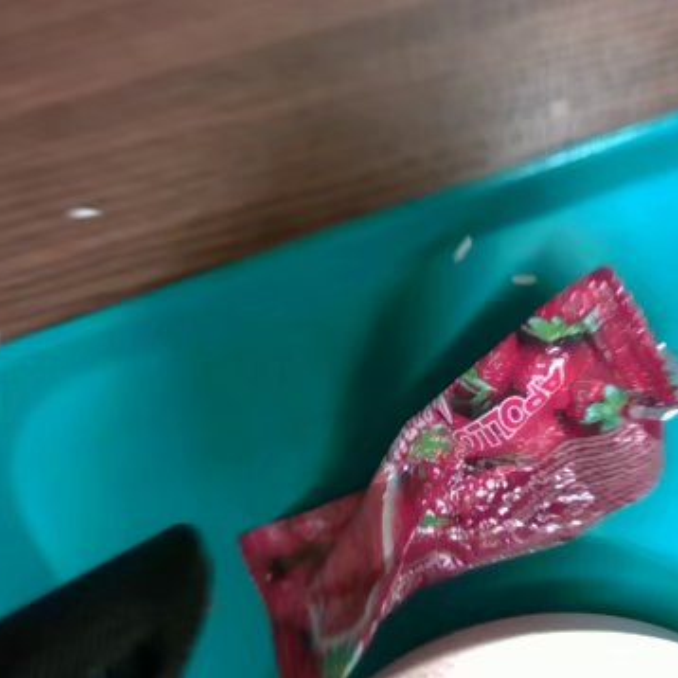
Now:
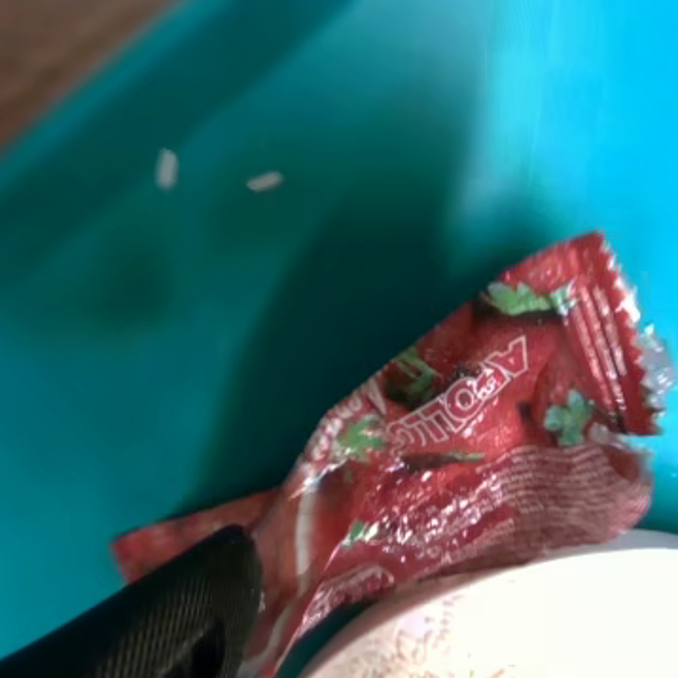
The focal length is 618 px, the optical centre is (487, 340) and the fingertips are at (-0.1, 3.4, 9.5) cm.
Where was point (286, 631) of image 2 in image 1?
[377, 604]
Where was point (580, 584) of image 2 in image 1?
[603, 658]
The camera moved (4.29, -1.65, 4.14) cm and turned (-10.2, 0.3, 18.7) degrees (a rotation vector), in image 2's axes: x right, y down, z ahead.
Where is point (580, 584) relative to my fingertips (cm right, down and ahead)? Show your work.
In image 1: (603, 658)
Lens distortion: small
Corrected for the turn = (603, 658) rotated by (10.2, -0.3, -18.7) degrees = (665, 482)
Parallax in y = 482 − 584 = -102 px
Pixels from centre = 482 − 340 = 142 px
Depth = (focal length × move down − pixels from centre × move ahead) ÷ parallax = (618 × (-1.65) − 142 × 4.14) ÷ (-102) = (-1019.7 − 587.88) ÷ (-102) = -1607.58 ÷ (-102) = 15.8 cm
Right of the camera = (x − centre x) × depth ÷ focal length = (580 − 487) × 15.8 ÷ 618 = 2.4 cm
Down from the camera = (y − centre y) × depth ÷ focal length = (584 − 340) × 15.8 ÷ 618 = 6.2 cm
Offset = (right, down, depth) − fingertips = (2.4, 6.2, 15.8) − (-0.1, 3.4, 9.5) = (2.5, 2.8, 6.3) cm
Would closing now pinch that exact spot? no
